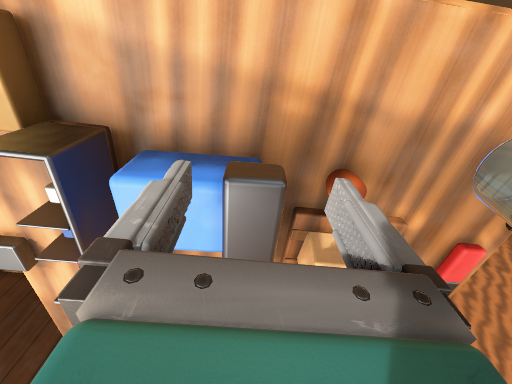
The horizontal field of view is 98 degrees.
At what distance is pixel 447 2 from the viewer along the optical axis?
0.584 ft

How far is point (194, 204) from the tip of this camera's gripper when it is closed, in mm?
68

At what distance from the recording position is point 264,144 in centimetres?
23.5

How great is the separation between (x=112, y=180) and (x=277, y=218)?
13.7 cm

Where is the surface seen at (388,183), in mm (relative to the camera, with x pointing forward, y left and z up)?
(259, -153, 10)

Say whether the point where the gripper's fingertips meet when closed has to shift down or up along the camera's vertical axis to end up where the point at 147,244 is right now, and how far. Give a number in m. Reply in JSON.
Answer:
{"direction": "down", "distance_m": 0.022}

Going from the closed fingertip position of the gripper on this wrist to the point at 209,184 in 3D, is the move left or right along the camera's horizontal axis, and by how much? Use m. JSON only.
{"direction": "left", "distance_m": 0.042}

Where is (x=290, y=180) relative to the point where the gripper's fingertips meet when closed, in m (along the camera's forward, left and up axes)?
(0.104, -0.035, 0.010)

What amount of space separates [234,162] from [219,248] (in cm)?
8.7

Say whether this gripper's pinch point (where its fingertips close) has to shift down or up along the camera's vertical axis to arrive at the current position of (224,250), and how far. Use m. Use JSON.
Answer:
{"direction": "down", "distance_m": 0.056}

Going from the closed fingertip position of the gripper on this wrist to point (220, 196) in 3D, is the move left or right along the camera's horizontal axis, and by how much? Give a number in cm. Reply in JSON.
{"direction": "left", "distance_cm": 3.4}

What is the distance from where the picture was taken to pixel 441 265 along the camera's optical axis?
324 mm

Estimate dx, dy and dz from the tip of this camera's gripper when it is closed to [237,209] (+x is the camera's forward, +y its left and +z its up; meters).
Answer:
(0.023, 0.019, -0.017)

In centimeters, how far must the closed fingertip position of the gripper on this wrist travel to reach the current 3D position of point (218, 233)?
7.8

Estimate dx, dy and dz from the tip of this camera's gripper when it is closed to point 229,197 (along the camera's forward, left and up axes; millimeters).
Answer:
(17, 24, -7)

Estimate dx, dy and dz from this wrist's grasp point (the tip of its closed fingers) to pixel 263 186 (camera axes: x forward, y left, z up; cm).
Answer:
(1.2, -0.1, 0.1)

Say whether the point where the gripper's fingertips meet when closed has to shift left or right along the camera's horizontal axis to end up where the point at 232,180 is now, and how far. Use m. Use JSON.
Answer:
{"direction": "left", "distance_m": 0.022}

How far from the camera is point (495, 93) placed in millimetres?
209

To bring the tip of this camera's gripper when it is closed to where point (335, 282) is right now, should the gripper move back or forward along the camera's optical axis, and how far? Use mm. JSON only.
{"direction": "back", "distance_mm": 90}

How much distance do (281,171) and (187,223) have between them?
0.313ft
